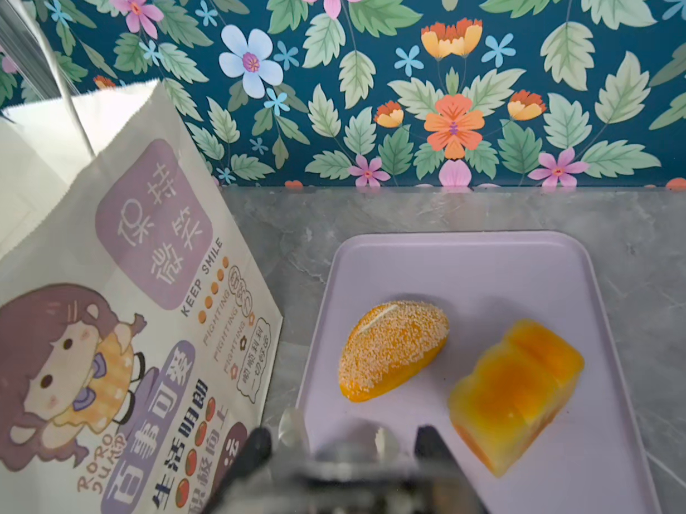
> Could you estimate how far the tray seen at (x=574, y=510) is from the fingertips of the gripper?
Approximately 26.8 centimeters.
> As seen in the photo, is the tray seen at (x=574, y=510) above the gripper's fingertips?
No.
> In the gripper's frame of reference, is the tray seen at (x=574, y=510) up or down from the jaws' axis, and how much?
Down 19.3 centimeters.
